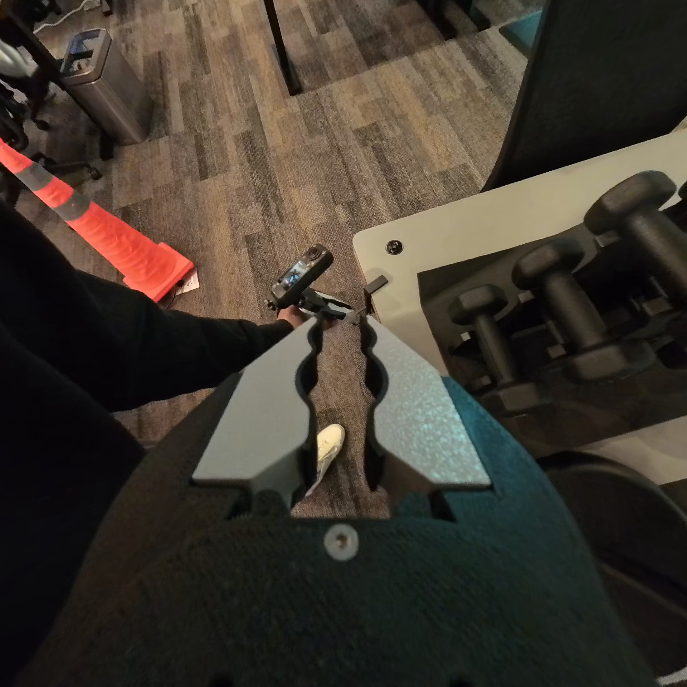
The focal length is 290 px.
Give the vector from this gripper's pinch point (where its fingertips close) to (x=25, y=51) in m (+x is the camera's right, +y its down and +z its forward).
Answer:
(-2.115, -1.929, 1.767)

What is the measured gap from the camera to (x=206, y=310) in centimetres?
140.2

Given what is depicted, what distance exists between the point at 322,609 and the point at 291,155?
200.2 centimetres

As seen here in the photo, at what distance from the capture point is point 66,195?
40.98 inches

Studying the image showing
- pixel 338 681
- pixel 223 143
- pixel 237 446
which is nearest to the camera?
pixel 338 681

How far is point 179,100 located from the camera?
6.514 feet

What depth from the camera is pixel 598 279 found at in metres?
0.31

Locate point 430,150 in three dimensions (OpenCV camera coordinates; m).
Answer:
(0.467, -1.040, 1.550)

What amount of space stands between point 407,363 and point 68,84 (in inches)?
101.39

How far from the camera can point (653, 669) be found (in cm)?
32.7

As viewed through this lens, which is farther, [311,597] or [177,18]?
[177,18]

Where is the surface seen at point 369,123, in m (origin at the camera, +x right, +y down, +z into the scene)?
(0.153, -1.280, 1.675)

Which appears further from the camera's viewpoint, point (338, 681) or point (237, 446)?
point (237, 446)

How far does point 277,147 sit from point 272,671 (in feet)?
6.88

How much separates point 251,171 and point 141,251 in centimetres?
79.1

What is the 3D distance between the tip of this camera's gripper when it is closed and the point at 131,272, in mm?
1540

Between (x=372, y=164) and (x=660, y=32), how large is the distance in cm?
122.3

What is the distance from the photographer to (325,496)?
1.07 m

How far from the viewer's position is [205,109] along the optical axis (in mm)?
1913

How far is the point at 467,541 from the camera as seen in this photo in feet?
0.16

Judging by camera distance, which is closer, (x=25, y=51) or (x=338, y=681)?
(x=338, y=681)

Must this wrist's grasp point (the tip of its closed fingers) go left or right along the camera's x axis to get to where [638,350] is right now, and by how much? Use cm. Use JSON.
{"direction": "right", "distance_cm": 26.9}

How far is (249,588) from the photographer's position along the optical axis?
45 millimetres

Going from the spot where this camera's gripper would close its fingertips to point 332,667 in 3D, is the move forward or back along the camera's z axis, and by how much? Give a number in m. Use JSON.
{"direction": "back", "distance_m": 0.115}

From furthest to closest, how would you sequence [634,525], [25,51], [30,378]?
[25,51]
[634,525]
[30,378]

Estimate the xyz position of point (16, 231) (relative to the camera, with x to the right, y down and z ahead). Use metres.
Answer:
(-0.226, -0.078, 0.199)

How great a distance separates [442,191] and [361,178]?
17.08 inches
